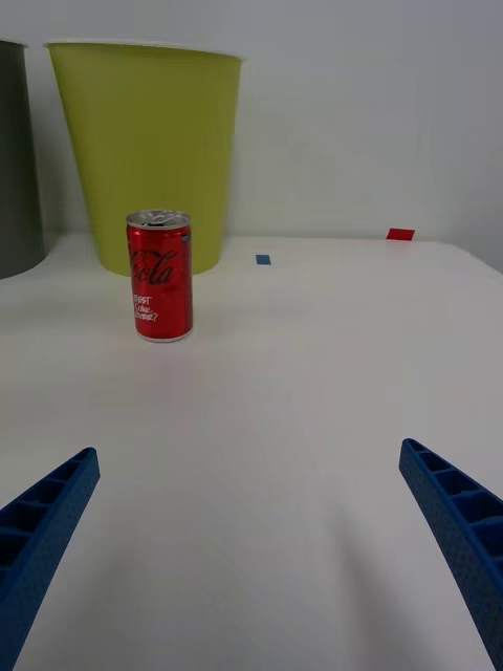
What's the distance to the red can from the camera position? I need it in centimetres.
32.8 centimetres
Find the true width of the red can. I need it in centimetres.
4.9 centimetres
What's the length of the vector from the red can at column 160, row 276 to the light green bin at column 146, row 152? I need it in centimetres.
15.8 centimetres
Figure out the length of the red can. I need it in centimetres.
11.0 centimetres
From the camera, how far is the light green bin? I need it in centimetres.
40.5 centimetres
